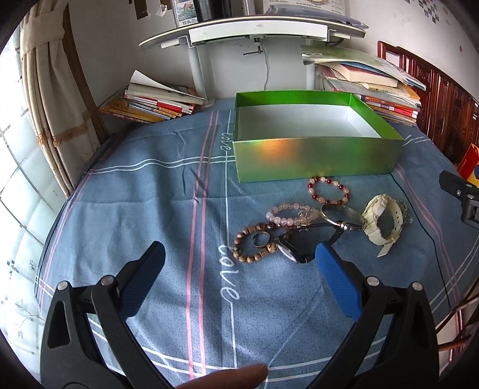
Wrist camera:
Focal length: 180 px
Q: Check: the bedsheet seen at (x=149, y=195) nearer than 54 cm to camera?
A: yep
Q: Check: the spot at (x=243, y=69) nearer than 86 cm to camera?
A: yep
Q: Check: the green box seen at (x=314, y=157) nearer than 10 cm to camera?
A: nope
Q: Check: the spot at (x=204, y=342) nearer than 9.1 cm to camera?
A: nope
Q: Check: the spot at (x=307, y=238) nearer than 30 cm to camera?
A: yep
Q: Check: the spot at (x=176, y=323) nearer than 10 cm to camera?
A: nope
